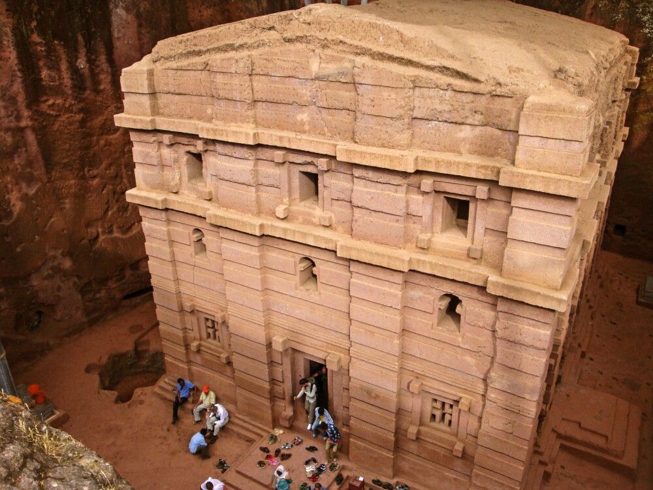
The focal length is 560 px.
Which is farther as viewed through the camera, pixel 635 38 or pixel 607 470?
pixel 635 38

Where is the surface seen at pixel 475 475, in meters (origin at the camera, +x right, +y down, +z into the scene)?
(3.04, 4.69, 11.44)

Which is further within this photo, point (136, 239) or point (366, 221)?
point (136, 239)

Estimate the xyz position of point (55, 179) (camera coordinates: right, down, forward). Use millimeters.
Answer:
(-8317, -1996, 17266)

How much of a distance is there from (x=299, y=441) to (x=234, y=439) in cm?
186

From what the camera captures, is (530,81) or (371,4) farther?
(371,4)

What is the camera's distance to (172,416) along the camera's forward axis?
15320 millimetres

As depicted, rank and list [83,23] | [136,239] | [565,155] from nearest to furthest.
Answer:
1. [565,155]
2. [83,23]
3. [136,239]

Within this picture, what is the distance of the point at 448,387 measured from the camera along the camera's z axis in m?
11.3

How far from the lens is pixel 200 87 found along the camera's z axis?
12.4 meters

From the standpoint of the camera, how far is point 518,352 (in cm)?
1009

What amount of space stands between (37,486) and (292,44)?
8902mm

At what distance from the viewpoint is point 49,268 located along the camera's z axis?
1766 centimetres

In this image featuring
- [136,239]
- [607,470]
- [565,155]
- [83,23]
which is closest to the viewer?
[565,155]

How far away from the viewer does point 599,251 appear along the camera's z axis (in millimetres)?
22766

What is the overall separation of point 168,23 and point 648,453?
18.5 meters

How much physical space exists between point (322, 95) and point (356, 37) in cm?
121

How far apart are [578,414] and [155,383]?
12.7 metres

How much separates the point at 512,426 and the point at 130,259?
1414 cm

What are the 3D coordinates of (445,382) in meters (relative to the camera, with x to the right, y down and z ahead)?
(2.39, 2.77, 11.32)

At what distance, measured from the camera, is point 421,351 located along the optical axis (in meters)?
11.4

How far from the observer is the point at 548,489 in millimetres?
12734

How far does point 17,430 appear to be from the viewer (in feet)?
15.1
